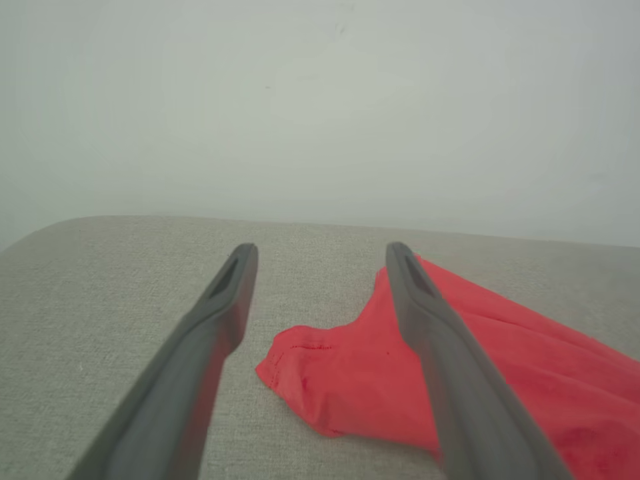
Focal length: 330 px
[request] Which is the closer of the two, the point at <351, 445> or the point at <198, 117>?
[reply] the point at <351, 445>
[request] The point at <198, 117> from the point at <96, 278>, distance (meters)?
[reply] My estimate is 0.328 m.
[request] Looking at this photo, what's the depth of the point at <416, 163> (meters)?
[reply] It's 0.585 m away.
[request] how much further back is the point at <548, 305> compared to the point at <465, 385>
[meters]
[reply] The point at <548, 305> sits 0.263 m further back.
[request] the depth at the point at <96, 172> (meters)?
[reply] That's 0.590 m.
